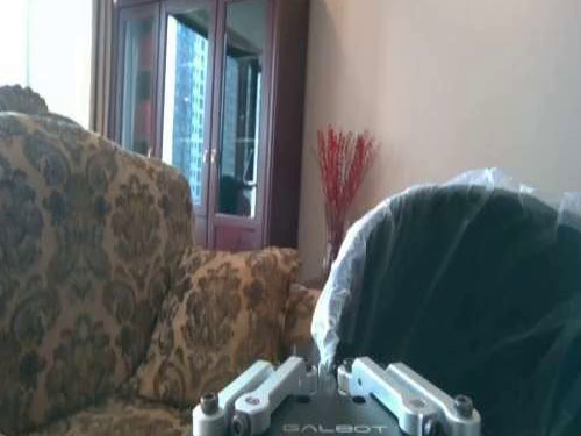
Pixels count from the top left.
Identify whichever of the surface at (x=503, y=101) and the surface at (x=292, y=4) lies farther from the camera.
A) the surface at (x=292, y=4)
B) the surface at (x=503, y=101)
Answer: A
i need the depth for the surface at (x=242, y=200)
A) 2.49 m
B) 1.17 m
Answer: A
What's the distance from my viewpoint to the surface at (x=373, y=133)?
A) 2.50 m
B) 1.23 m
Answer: A
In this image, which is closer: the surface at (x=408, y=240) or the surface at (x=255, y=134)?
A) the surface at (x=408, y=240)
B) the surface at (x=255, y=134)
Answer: A
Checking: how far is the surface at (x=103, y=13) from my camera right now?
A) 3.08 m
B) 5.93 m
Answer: A
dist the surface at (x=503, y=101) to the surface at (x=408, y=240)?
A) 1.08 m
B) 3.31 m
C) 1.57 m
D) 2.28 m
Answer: D
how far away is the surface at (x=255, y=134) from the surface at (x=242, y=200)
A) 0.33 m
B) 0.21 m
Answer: A
